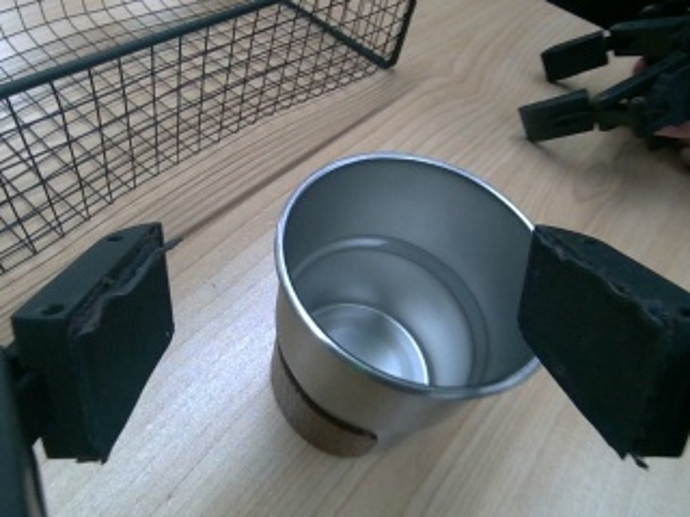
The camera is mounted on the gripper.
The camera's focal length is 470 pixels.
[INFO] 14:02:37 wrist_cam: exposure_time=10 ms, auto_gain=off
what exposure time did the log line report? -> It reported an exposure time of 10 ms.
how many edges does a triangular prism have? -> A triangular prism has 9 edges.
how far is the cup near (399, 302) from pixel (415, 164) in real life
Reply in plain English. -> Close to 62 millimeters.
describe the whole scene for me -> A shiny metal cup stands on a light wood-grain surface between two dark gripper fingers. A black wire mesh basket is at the upper left, and another dark jaw-like mechanism shows at the upper right.
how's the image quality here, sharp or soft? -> It's a bit soft and grainy, but the main objects are still easy to make out.
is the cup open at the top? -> Yes, its open rim faces up and you can see down inside it.
